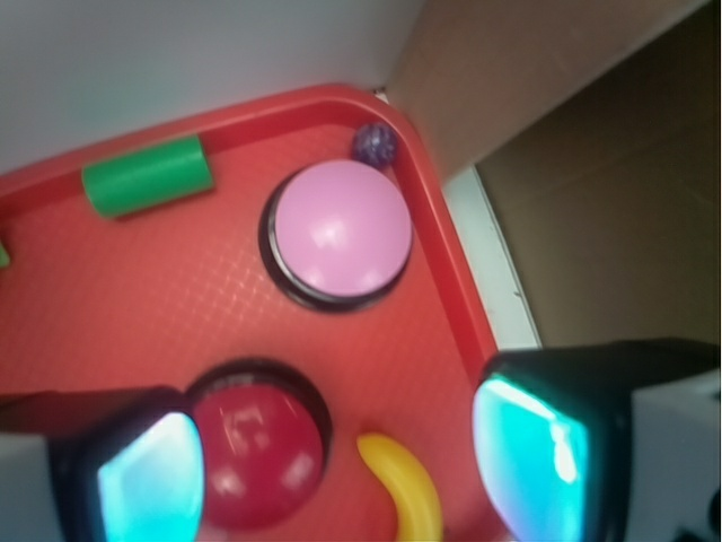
**Question:** Find the difference in distance from the camera, point (212,216) versus point (237,25). A rough figure will do. Answer in a sentence.
**Answer:** From the camera, point (212,216) is more distant than point (237,25) by 6 cm.

**Question:** How much deeper does the red tray @ (446,261) sit in the image than point (235,492)? A rough figure will do. Answer in a sentence.
**Answer:** Measured from the camera, the red tray @ (446,261) sits behind point (235,492) by 6 cm.

**Question:** Point to the pink button, then give the depth in cm.
**Answer:** (337,229), 18 cm

**Question:** What is the direct line distance between the green cylinder @ (148,174) and point (569,279)? A rough figure will do. Answer in a sentence.
**Answer:** Point (569,279) lies at a distance from the green cylinder @ (148,174) of about 24 cm.

**Question:** Check whether the camera can see a yellow banana.
**Answer:** Yep

